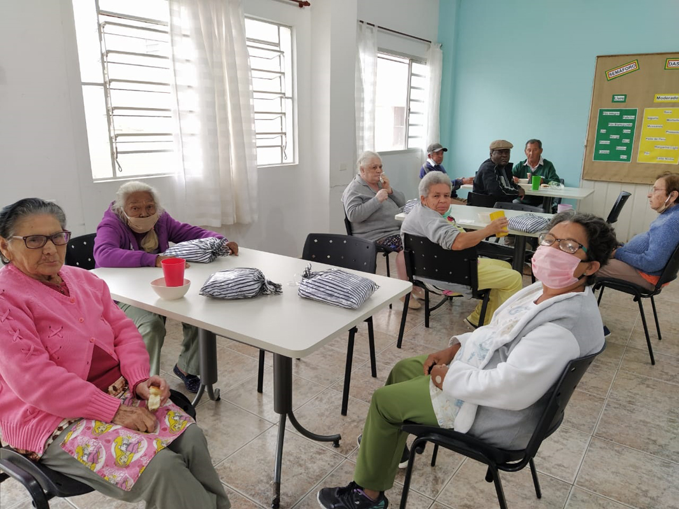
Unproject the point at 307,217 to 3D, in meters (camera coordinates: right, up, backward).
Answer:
(-0.35, 0.40, -5.14)

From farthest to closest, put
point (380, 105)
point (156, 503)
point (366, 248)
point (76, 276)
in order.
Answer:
point (380, 105) → point (366, 248) → point (76, 276) → point (156, 503)

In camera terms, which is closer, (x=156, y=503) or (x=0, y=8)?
(x=156, y=503)

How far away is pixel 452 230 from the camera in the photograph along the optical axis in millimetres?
2727

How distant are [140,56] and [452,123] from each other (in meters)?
4.75

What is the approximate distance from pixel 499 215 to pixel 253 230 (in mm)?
2247

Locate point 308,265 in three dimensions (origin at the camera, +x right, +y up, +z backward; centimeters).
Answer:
(-15, -5, -226)

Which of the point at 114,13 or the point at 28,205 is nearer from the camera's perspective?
the point at 28,205

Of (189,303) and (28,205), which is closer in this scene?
(28,205)

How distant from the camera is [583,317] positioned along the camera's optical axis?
1.30 m

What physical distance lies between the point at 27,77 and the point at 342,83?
2848mm

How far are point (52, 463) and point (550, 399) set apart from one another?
52.1 inches

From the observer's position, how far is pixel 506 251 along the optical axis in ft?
12.2

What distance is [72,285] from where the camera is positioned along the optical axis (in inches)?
60.1

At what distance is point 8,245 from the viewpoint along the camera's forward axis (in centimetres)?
140

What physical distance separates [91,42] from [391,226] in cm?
242

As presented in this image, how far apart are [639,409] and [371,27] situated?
4.59 m

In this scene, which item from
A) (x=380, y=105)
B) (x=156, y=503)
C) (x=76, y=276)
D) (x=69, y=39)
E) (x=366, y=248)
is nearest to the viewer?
(x=156, y=503)

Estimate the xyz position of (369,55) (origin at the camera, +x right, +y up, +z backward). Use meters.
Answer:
(0.33, 2.22, -5.39)

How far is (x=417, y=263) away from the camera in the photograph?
294cm

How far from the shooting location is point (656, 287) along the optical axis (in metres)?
2.83

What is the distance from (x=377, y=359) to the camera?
9.53ft

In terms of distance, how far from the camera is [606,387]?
8.55 ft
